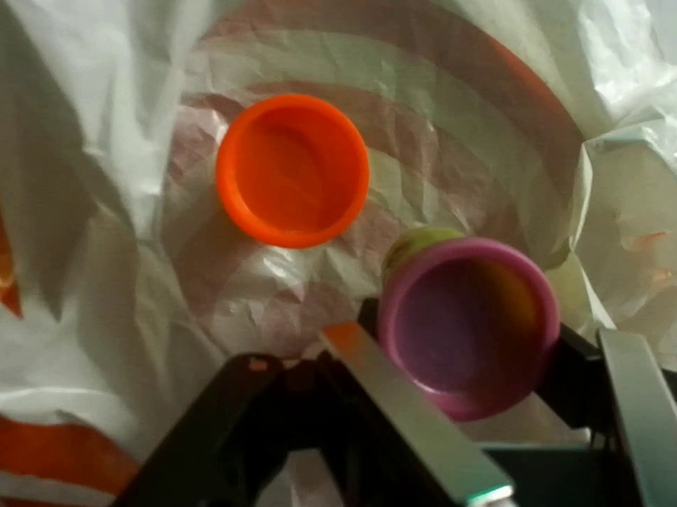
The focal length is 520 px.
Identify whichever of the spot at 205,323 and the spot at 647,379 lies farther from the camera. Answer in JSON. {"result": "spot at 205,323"}
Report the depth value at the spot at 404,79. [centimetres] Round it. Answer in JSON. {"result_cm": 22}
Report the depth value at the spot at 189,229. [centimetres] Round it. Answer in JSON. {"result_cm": 22}
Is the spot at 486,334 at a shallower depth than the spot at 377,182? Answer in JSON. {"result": true}
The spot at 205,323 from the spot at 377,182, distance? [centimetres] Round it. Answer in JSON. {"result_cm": 10}
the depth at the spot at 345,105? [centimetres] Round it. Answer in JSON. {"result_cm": 22}
